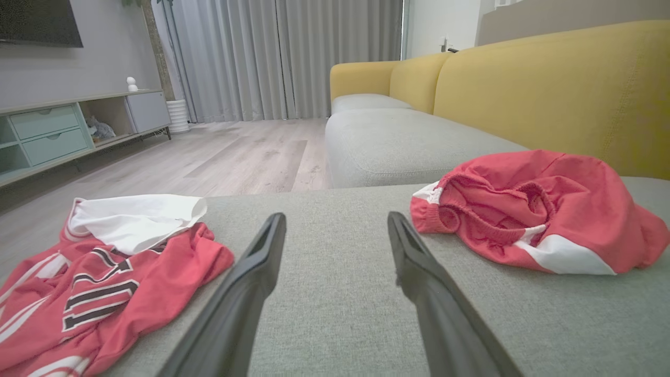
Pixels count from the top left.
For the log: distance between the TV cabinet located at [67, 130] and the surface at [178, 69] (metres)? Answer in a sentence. The direct distance between the TV cabinet located at [67, 130] and the surface at [178, 69] works out to 2.184 m.
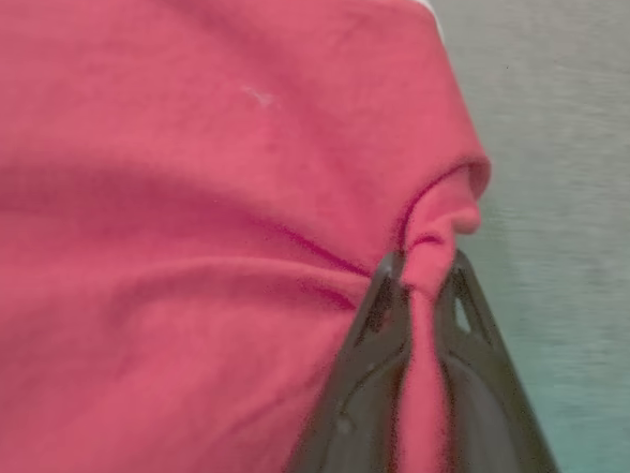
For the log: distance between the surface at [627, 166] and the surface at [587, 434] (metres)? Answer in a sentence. The direct distance between the surface at [627, 166] and the surface at [587, 434] works out to 0.093 m.
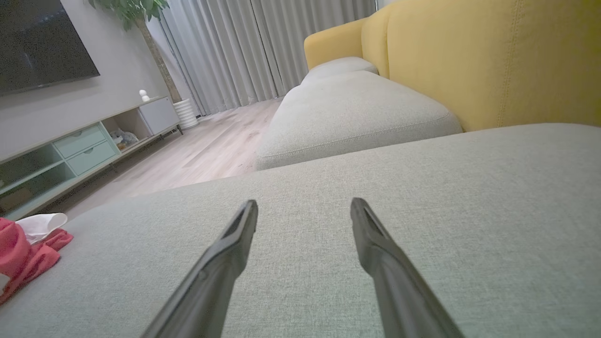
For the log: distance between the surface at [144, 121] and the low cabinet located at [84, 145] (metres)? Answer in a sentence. The direct distance between the surface at [144, 121] and the low cabinet located at [84, 145] works out to 0.708 m.
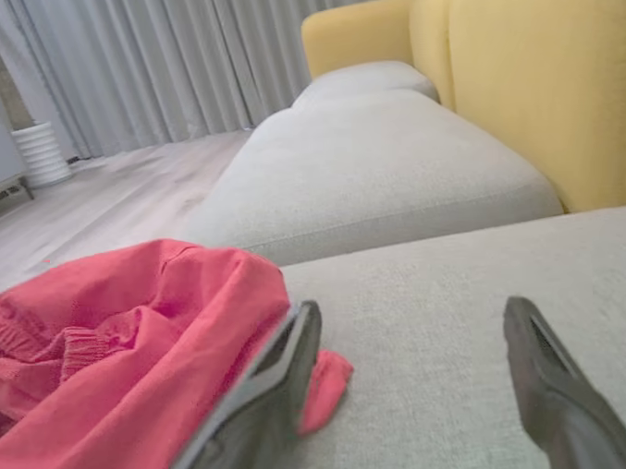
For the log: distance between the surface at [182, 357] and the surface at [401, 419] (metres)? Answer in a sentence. The direct distance between the surface at [182, 357] and the surface at [401, 419] works out to 0.105 m.
